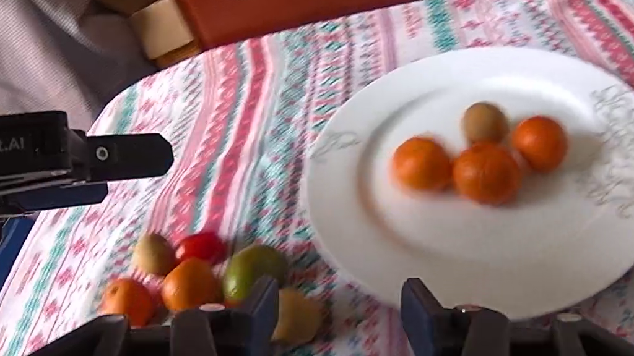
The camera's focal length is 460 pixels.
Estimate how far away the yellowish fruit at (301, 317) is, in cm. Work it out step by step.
True size ≈ 2.4 cm
Edges: (296, 347), (305, 294)
Apparent size = √((305 − 296)² + (347 − 294)²) = 54 px
Distance = focal length × true size ÷ apparent size = 460 × 2.4 ÷ 54 = 20.4 cm
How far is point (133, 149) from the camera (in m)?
0.165
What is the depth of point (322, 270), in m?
0.231
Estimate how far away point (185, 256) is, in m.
0.253
